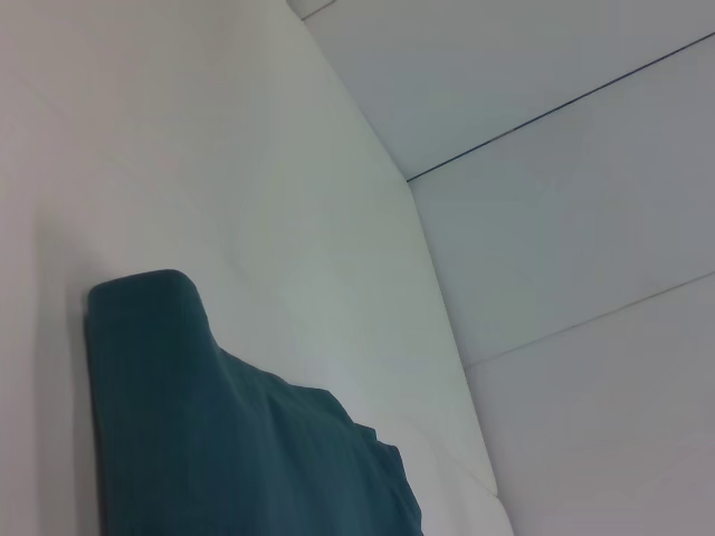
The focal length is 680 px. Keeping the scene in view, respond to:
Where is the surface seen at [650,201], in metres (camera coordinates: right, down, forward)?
(0.428, -0.101, 0.978)

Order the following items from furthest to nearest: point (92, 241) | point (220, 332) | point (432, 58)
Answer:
point (432, 58), point (220, 332), point (92, 241)

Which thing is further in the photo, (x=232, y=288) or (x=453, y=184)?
(x=453, y=184)

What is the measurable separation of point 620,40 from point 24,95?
94.7 cm

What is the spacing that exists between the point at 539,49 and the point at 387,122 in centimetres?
24.9

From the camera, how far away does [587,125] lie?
3.555ft

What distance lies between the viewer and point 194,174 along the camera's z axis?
43.5 cm

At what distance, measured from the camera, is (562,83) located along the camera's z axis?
1.08 metres

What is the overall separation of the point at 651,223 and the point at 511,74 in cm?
30.7

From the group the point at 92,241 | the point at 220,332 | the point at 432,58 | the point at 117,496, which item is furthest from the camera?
the point at 432,58

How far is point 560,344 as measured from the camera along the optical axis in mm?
944

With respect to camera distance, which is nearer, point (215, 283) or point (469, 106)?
point (215, 283)

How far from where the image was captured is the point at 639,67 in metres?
1.07

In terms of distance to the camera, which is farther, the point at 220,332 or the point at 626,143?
the point at 626,143

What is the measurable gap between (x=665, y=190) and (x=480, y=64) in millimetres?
322

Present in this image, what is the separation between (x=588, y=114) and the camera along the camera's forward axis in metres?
1.09

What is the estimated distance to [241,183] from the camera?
0.50 metres

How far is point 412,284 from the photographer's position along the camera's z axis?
899 millimetres

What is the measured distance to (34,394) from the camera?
0.798 feet

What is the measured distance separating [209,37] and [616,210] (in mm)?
671

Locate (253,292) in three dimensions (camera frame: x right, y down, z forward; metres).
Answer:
(-0.063, 0.013, 0.440)

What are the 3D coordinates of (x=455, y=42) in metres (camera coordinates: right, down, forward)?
(0.152, -0.331, 0.986)

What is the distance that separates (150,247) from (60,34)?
122 mm
